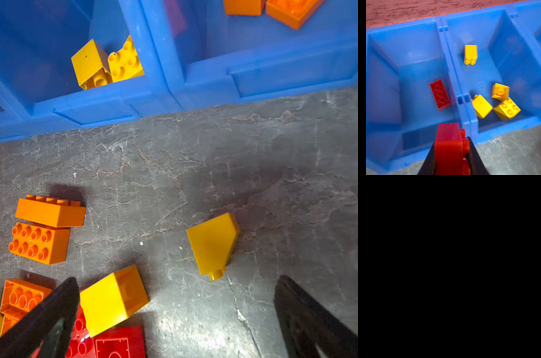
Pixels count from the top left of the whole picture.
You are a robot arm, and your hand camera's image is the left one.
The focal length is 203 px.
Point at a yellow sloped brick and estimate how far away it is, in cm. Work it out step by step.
Position in the image: (213, 243)
Opposite edges: (194, 255), (236, 241)
Size in the image = √((236 − 194)² + (255 − 241)²) = 44 px
Physical size ≈ 2.9 cm
Depth = focal length × physical size / size in the image = 203 × 2.9 / 44 = 13.4 cm
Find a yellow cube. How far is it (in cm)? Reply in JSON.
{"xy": [114, 299], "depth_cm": 15.2}
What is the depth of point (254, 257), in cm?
15.0
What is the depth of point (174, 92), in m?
0.140
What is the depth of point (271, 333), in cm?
13.7
